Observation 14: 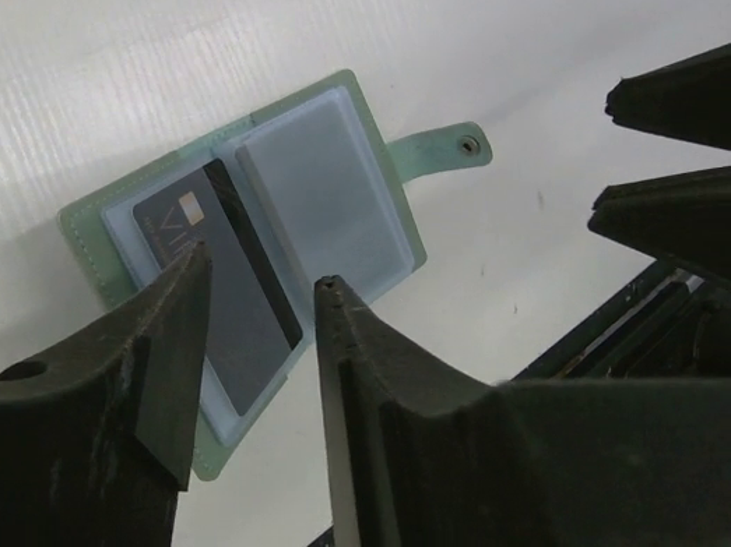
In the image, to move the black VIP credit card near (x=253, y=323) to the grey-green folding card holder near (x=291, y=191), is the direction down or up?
up
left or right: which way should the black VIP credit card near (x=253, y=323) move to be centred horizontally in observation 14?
right
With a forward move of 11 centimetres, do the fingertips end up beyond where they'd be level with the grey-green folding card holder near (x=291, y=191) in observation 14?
Yes.
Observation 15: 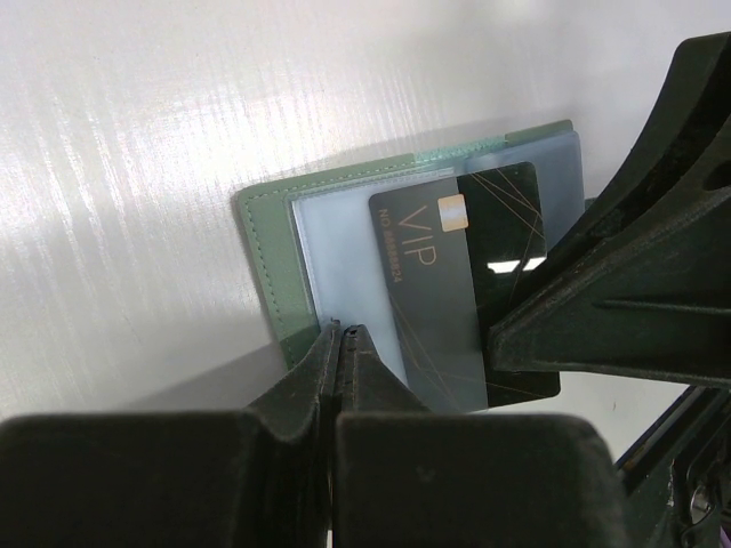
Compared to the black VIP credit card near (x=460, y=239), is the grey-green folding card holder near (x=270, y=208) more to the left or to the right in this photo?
left
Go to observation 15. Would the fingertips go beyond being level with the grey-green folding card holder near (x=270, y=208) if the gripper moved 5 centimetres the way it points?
Yes.
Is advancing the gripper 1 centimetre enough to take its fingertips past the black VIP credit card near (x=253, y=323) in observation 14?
No.
